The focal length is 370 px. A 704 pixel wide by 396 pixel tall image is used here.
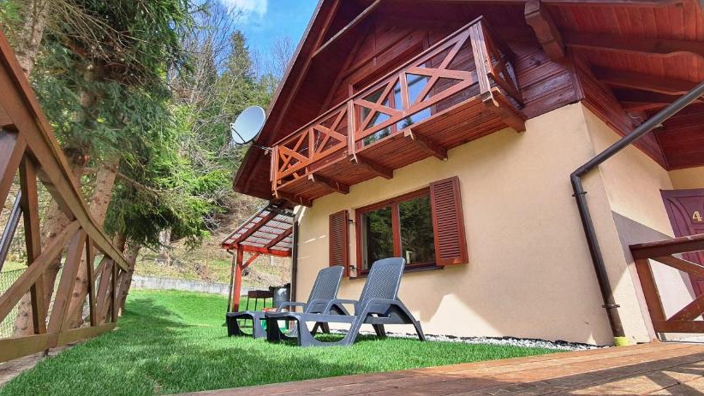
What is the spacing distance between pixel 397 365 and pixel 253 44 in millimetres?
22268

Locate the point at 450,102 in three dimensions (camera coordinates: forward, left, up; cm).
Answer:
(579, -153, 151)

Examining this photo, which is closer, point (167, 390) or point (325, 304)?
point (167, 390)

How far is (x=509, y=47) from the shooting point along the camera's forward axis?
5811 millimetres

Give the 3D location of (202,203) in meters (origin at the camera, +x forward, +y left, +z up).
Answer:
(8.69, 3.63, -0.12)

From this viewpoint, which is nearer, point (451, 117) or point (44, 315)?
point (44, 315)

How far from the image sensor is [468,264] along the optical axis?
5285 millimetres

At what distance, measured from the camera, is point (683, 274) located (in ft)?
17.0

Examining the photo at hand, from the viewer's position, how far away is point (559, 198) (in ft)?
15.1

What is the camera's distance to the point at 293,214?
353 inches

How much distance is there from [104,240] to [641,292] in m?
5.76

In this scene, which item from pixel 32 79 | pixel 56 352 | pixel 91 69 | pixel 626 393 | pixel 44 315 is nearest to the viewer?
pixel 626 393

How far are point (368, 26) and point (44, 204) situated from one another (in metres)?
7.67

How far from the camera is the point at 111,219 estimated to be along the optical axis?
7.52 m

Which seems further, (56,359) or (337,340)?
(337,340)

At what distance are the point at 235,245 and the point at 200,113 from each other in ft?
28.2

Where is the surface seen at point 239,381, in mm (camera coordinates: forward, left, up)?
(2004, 623, -1012)

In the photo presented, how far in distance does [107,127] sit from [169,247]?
18.1 ft

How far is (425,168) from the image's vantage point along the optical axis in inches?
243

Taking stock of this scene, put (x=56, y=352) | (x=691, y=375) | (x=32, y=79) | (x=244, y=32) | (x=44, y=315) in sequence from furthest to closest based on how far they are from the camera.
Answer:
(x=244, y=32), (x=32, y=79), (x=56, y=352), (x=44, y=315), (x=691, y=375)

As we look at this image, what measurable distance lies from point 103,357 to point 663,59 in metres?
7.01

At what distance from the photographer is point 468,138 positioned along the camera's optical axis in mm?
5608

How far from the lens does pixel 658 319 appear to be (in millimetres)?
3988
